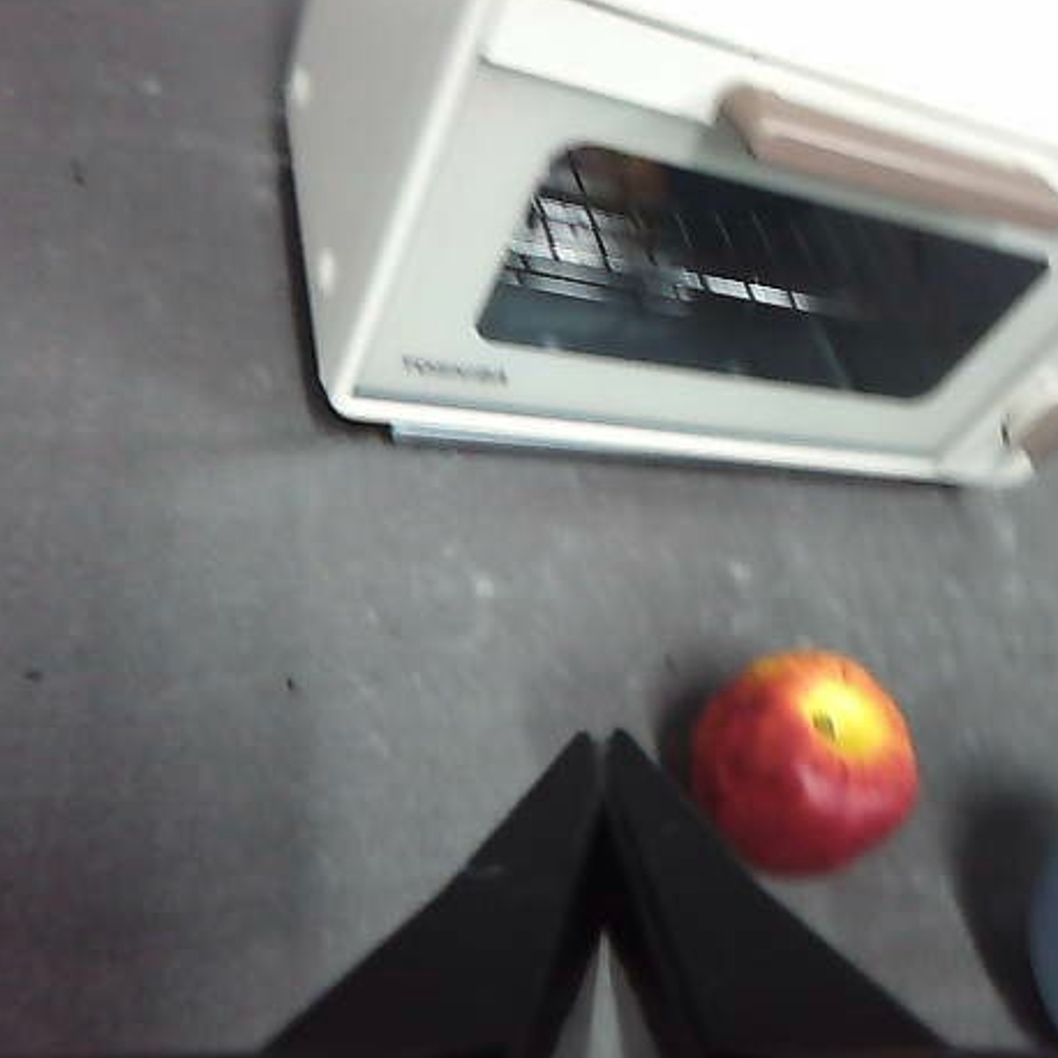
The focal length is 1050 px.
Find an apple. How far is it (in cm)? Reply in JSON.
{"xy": [805, 781], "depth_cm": 32.9}
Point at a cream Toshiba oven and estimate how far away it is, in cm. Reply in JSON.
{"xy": [872, 215], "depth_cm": 37.7}
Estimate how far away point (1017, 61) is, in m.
0.403
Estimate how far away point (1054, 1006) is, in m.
0.361
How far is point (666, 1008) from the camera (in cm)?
7.1
